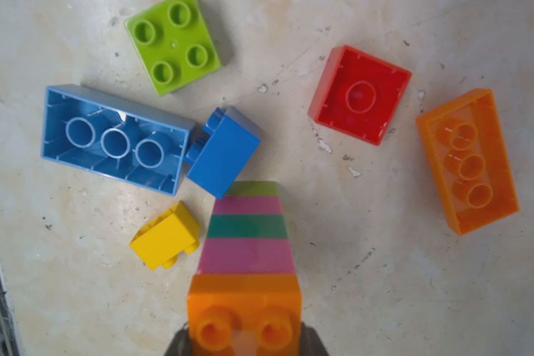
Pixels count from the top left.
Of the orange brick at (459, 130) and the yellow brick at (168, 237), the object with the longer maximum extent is the orange brick.
